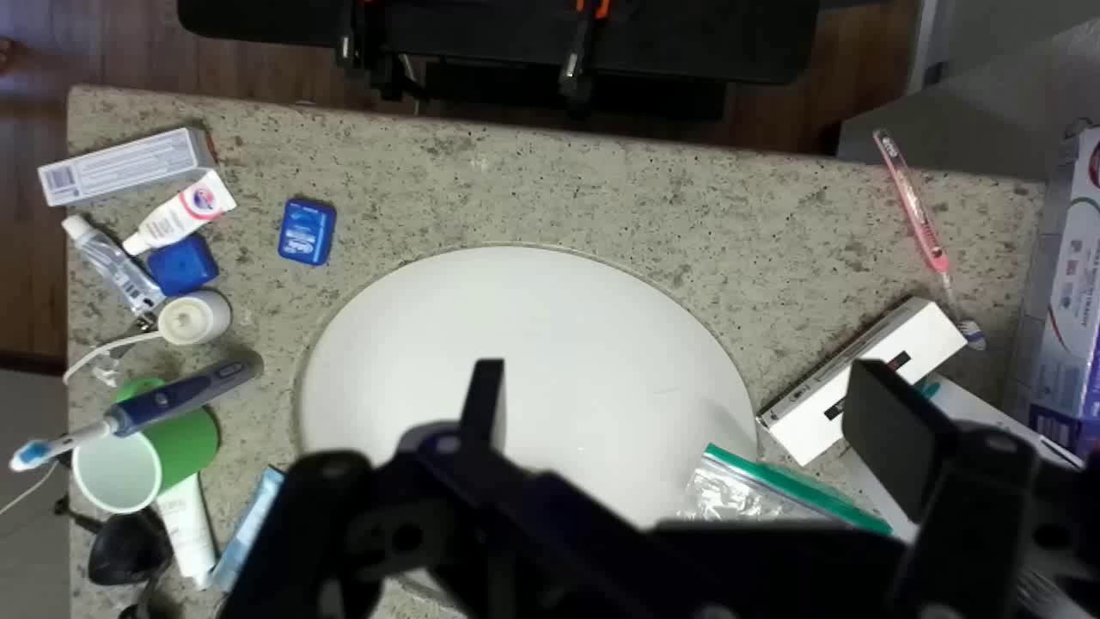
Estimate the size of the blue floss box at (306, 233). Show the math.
Physical span ≈ 5.2 cm
Edge pixels: (300, 261), (313, 202)
Span in the image = √((313 − 300)² + (261 − 202)²) = 60 px
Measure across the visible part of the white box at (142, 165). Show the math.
Physical span ≈ 14.1 cm
Edge pixels: (43, 190), (210, 149)
Span in the image = √((210 − 43)² + (190 − 149)²) = 172 px
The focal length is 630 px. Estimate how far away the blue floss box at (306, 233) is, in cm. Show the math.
Depth = focal length × physical span / span in the image = 630 × 5.2 / 60 = 54.6 cm
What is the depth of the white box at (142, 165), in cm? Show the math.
Depth = focal length × physical span / span in the image = 630 × 14.1 / 172 = 51.6 cm
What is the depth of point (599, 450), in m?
0.599
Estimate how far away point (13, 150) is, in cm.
153.3
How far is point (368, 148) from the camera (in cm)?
53.6
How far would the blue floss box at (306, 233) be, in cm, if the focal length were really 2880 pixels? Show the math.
Depth = focal length × physical span / span in the image = 2880 × 5.2 / 60 = 249.6 cm
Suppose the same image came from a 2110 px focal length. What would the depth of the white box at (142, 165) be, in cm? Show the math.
Depth = focal length × physical span / span in the image = 2110 × 14.1 / 172 = 173.0 cm
